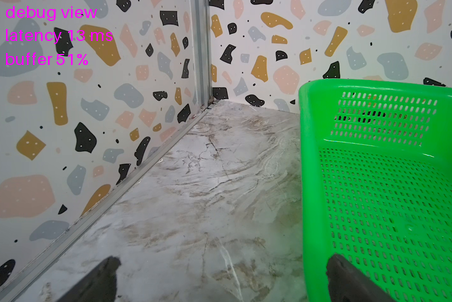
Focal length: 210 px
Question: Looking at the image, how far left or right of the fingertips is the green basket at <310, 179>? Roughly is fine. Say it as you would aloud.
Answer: right three inches

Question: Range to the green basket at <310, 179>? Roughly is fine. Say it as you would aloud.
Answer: six inches

